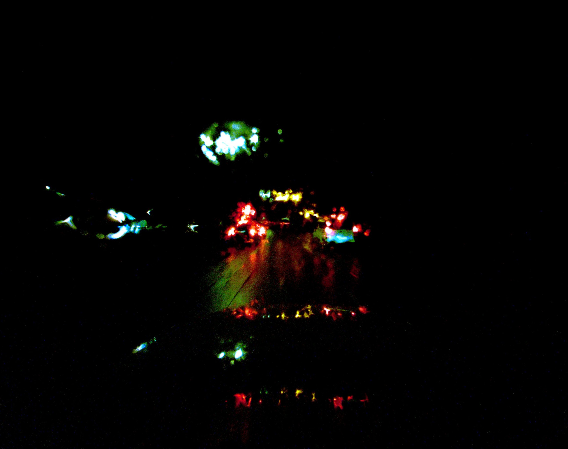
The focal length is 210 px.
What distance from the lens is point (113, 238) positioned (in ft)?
65.5

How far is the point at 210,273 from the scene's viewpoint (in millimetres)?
6710

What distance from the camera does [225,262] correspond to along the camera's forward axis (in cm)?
841

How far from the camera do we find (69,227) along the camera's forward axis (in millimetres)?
50662

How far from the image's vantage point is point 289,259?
29.1 feet

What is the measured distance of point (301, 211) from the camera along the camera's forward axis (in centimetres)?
7165

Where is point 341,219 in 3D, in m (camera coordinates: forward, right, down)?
(11.11, 2.80, -0.20)

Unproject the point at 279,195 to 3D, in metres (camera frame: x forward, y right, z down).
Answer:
(39.16, -1.49, -5.15)

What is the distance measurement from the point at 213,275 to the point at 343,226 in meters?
7.10

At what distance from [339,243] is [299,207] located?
59.7m

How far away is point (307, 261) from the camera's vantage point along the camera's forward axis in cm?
826

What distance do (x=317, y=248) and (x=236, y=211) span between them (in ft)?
67.8

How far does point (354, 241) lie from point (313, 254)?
232cm

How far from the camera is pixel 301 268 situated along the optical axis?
23.5ft

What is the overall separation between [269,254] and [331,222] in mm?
3572

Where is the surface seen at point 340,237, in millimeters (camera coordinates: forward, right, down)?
(11013, 2723, 736)

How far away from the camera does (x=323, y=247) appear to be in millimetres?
11073
